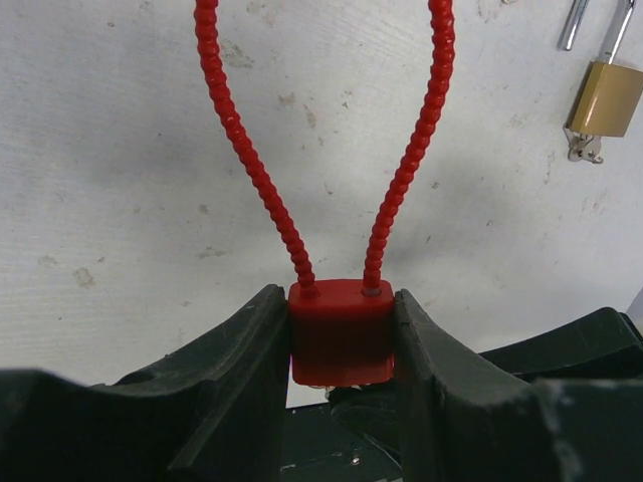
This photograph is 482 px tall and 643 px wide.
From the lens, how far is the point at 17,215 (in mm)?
187

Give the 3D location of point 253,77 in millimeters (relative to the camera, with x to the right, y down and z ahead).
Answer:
(-31, -75, 202)

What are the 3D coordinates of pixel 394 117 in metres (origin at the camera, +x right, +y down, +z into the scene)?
(0.042, -0.071, 0.248)

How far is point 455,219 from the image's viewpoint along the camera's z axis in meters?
0.316

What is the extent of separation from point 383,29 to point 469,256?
0.197 metres

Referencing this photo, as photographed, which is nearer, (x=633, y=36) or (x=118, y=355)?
(x=118, y=355)

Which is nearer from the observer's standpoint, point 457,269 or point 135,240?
point 135,240

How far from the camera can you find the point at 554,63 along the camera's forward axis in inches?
11.23

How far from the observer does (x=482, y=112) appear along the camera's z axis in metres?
0.278

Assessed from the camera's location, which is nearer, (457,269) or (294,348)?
(294,348)

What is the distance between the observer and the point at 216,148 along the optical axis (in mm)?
211

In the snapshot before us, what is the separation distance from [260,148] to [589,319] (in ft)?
0.559

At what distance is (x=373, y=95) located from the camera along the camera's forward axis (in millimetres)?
235

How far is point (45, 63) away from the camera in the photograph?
6.59 inches

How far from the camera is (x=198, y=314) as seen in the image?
0.254 m

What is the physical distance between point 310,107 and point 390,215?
119 mm

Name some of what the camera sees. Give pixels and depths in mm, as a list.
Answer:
- red padlock (341, 332): 129 mm

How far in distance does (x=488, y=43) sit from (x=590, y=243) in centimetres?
28.7
